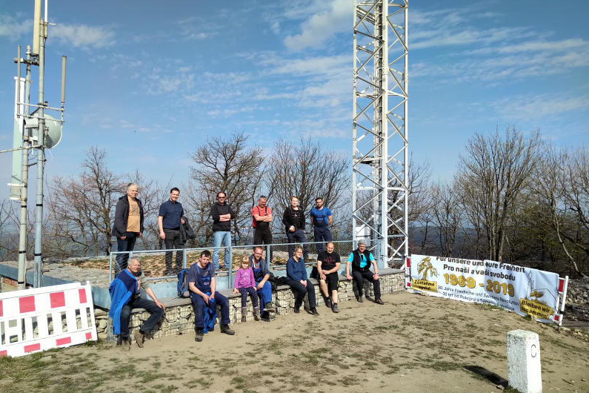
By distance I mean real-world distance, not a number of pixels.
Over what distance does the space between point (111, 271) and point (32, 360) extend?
5.55 feet

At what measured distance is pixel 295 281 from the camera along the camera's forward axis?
28.7 feet

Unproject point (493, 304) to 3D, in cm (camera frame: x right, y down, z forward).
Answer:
(541, 294, 1056)

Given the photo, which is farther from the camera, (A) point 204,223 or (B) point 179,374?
(A) point 204,223

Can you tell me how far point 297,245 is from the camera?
9837 millimetres

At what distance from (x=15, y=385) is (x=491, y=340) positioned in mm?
7800

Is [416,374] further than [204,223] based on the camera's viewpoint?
No

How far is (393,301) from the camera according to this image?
10591 mm

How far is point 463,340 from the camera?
7431 millimetres

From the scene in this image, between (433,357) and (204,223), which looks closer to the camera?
(433,357)

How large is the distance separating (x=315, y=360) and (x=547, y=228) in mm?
20369

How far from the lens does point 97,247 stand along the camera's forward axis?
1852cm

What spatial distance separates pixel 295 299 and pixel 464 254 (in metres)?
23.1

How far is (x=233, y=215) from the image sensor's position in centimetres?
923

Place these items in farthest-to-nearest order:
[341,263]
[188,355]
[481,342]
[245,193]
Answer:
[245,193]
[341,263]
[481,342]
[188,355]

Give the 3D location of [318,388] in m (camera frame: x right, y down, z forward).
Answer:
(0.30, 2.38, 4.80)

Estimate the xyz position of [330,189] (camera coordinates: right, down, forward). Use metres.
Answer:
(2.23, -0.44, 24.25)

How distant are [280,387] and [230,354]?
1.49 meters

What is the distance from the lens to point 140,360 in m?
5.68

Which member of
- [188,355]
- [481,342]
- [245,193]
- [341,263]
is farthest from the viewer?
[245,193]

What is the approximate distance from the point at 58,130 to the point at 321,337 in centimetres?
672

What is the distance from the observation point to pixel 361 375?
5323 millimetres

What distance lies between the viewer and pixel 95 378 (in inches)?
195
